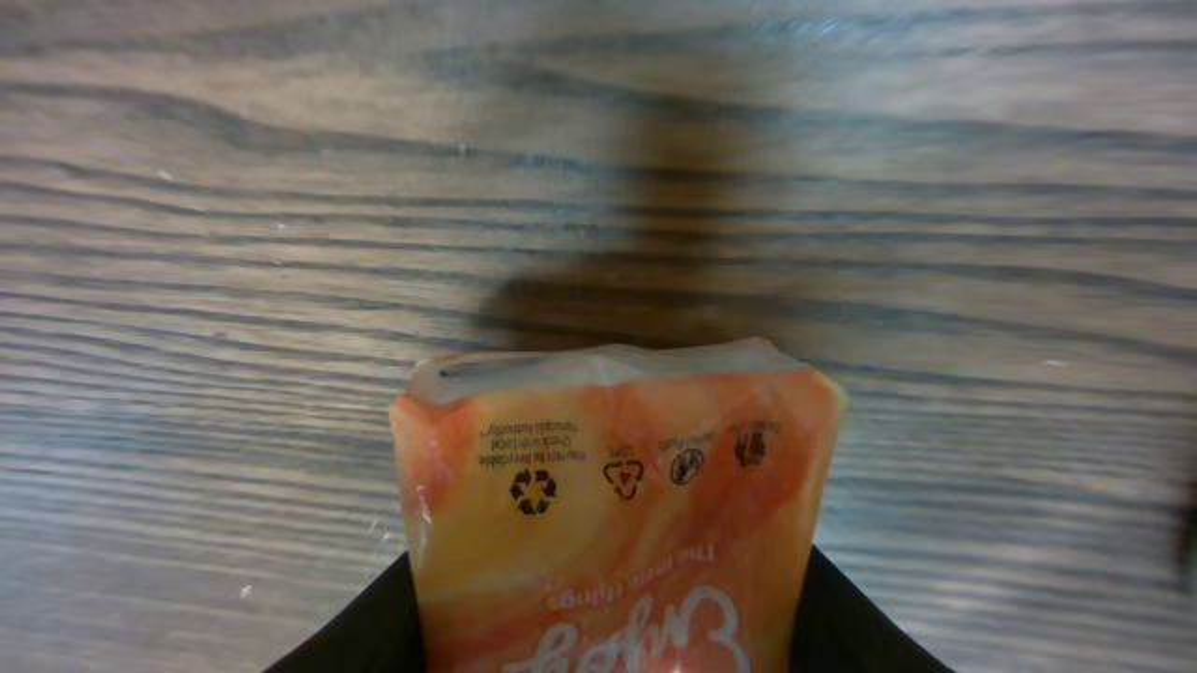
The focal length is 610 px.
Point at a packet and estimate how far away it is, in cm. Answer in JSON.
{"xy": [612, 466], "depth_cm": 6.7}
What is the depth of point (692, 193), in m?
0.10
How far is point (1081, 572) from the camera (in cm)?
11.5
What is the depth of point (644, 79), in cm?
9.6
